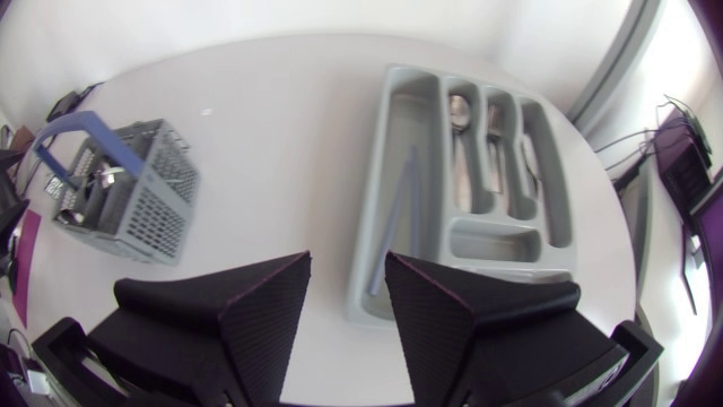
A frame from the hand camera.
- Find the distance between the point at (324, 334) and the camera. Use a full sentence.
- In this image, the depth of the point at (324, 334) is roughly 23.9 centimeters.
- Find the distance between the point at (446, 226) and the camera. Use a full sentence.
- In this image, the depth of the point at (446, 226) is roughly 24.9 centimeters.
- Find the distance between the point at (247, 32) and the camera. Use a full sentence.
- In this image, the depth of the point at (247, 32) is roughly 52.7 centimeters.
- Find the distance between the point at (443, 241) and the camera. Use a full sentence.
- In this image, the depth of the point at (443, 241) is roughly 24.3 centimeters.
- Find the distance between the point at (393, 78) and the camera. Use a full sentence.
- In this image, the depth of the point at (393, 78) is roughly 36.1 centimeters.
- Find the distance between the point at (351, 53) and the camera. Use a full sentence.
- In this image, the depth of the point at (351, 53) is roughly 47.6 centimeters.
